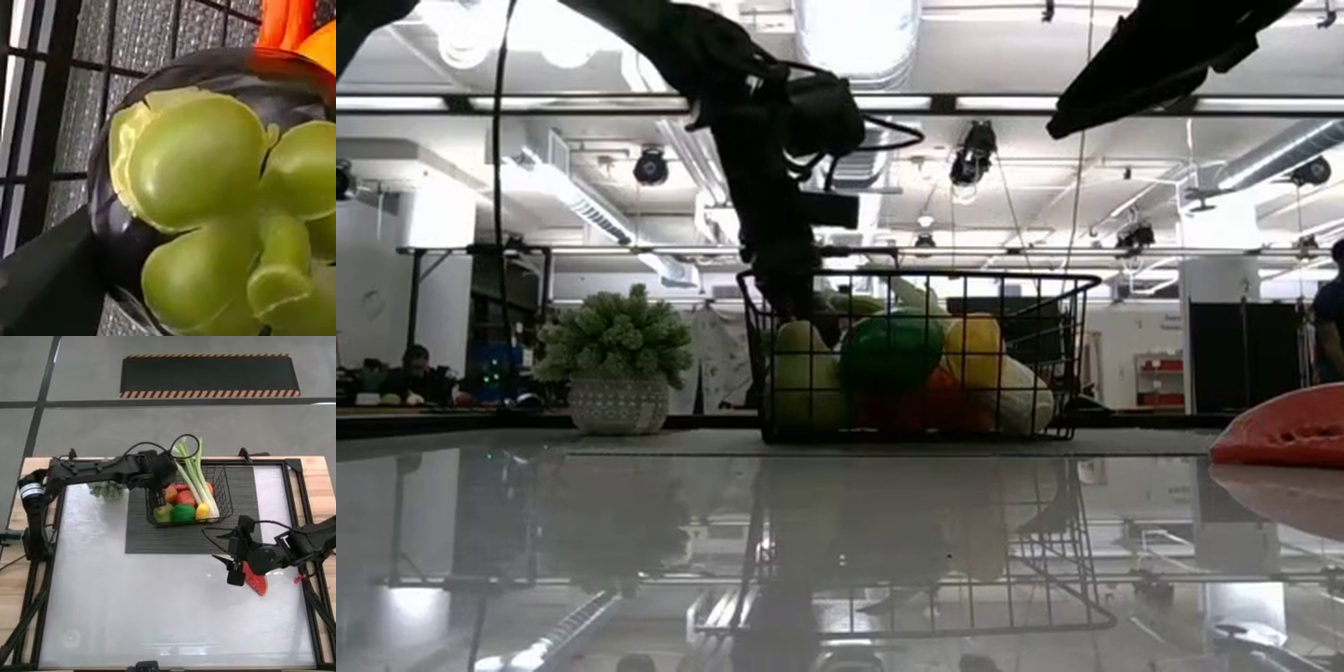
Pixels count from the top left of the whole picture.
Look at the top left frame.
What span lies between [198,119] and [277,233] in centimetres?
2.2

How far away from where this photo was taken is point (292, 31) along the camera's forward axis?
0.185 meters

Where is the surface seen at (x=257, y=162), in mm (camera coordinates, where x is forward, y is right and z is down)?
(79, 14, -1)

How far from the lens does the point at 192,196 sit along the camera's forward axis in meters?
0.077

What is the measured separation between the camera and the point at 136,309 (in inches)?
3.57

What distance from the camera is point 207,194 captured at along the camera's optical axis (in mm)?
77

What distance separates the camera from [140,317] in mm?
91

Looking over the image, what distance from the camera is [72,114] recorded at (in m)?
0.268

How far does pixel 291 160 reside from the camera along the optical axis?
79 millimetres

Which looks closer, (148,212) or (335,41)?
(148,212)

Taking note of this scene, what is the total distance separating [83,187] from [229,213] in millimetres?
191

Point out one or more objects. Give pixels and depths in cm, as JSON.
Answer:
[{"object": "dark round fruit", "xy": [248, 219], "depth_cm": 8.1}]

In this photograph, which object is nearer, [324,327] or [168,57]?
[324,327]

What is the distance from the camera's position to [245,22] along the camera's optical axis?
8.70 inches

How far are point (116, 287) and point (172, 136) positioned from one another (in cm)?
3.2

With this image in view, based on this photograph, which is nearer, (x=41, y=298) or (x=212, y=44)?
(x=41, y=298)

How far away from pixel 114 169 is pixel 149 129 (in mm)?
11

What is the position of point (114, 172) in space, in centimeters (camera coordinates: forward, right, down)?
(8.8, -0.9, 0.1)
